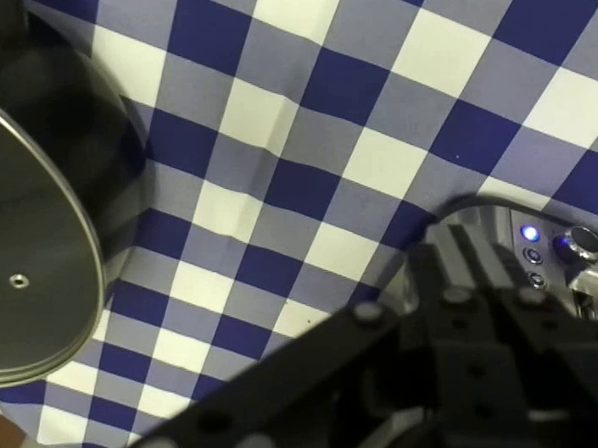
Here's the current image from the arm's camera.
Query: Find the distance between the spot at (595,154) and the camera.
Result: I'd say 15.2 inches.
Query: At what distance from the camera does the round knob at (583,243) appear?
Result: Maybe 14.6 inches.
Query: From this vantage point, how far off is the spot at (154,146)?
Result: Approximately 17.3 inches.
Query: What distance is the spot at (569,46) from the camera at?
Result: About 13.8 inches.
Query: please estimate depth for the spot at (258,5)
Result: 14.6 inches.
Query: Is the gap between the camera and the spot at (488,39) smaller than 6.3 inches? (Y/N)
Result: N
